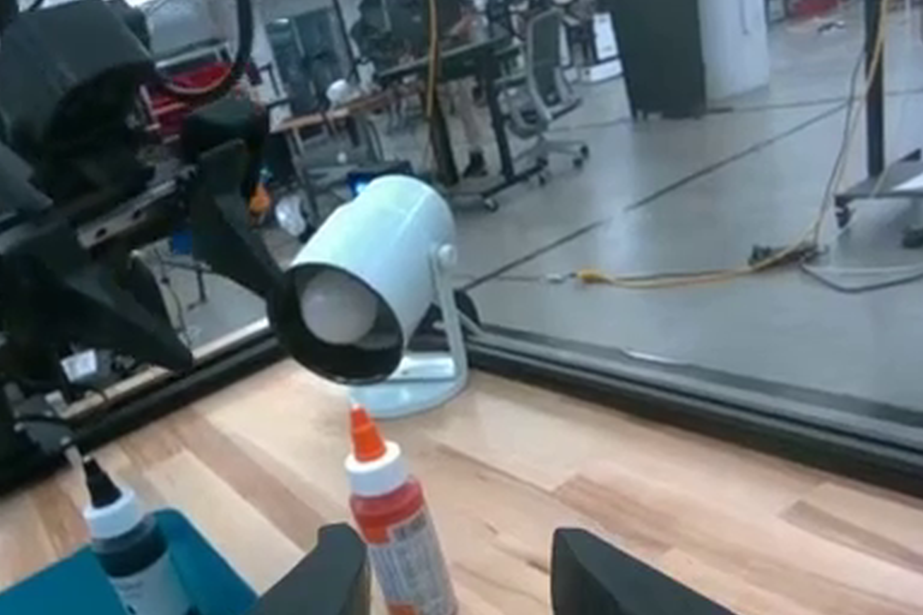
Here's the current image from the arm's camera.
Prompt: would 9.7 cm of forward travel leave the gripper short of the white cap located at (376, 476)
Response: Yes.

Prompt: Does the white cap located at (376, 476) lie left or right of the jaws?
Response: Left.

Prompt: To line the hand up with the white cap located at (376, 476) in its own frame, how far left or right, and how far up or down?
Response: Left: 1.6 cm, down: 9.2 cm.

